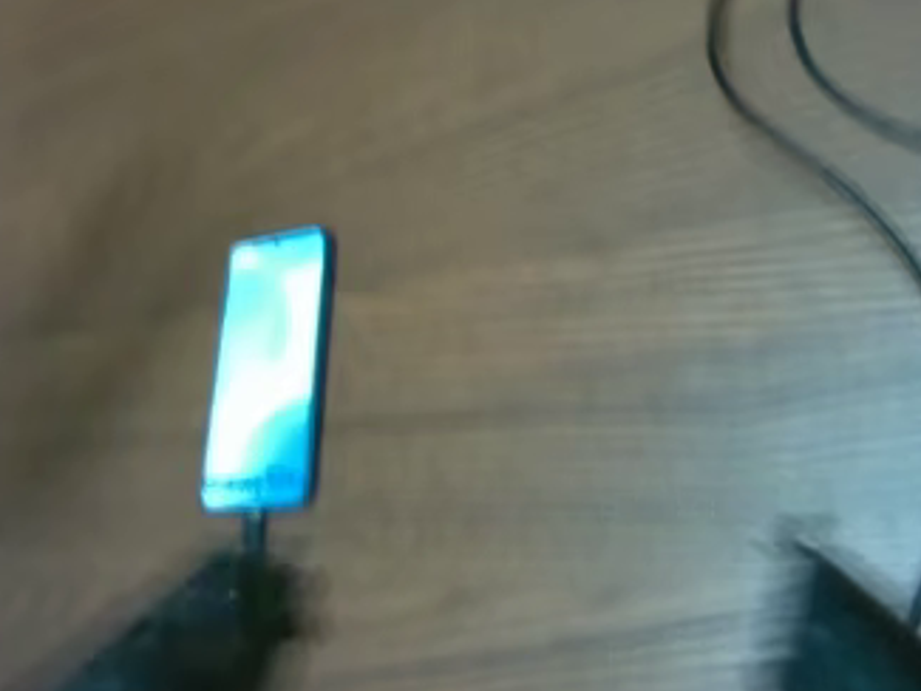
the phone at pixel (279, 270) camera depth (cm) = 54
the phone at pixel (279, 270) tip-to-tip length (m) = 0.16
